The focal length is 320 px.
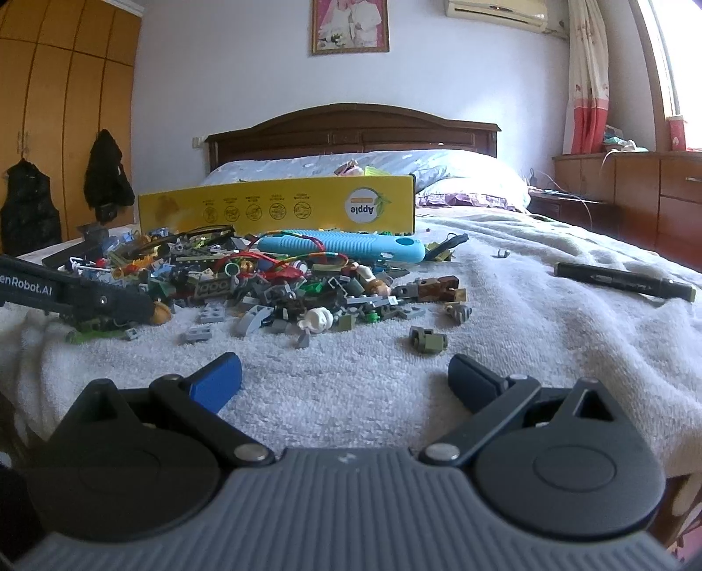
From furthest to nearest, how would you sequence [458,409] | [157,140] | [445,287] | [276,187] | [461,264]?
[157,140]
[276,187]
[461,264]
[445,287]
[458,409]

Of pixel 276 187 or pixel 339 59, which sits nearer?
pixel 276 187

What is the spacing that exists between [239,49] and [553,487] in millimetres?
2840

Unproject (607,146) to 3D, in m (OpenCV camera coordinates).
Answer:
(1.623, -0.827, 1.426)

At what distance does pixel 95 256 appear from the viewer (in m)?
0.362

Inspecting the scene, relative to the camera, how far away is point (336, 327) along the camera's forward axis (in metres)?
0.188

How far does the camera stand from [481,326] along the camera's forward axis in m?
0.177

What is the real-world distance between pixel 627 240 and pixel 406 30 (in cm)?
200.0

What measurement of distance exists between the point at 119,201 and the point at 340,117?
1896 millimetres

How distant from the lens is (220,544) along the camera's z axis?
33mm

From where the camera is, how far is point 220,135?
2.201m

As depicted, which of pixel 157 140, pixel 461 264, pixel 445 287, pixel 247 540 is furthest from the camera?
pixel 157 140

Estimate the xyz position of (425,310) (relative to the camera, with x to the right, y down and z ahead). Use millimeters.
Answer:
(49, 20, 203)

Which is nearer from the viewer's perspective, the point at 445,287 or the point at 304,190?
the point at 445,287

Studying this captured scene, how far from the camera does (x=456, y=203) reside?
1261 mm

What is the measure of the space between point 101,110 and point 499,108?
313.5 centimetres

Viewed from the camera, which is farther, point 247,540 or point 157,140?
point 157,140

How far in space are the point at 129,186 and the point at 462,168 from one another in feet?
8.158

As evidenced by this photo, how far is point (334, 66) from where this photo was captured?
2001 millimetres

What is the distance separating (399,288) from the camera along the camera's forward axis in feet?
0.709

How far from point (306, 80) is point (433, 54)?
3.099ft

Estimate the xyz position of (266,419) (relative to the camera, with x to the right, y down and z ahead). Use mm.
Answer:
(-32, 55, 118)

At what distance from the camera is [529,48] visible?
5.663ft
